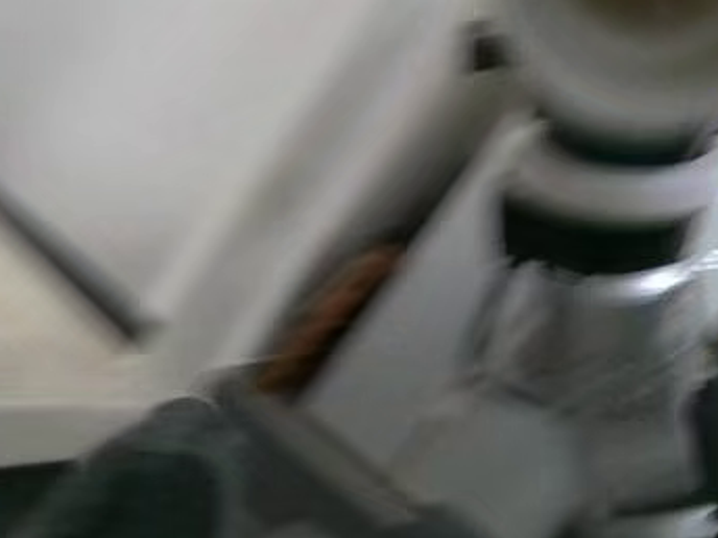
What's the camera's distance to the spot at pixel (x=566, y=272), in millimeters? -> 238 mm
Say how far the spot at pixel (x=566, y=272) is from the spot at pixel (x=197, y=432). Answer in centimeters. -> 16.6 cm
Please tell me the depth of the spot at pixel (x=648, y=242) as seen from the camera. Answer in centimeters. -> 22.0 cm
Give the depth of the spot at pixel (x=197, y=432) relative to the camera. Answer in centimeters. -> 9.1 cm
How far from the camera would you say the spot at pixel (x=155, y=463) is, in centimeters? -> 8.2 cm
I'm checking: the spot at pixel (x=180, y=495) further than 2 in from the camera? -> yes
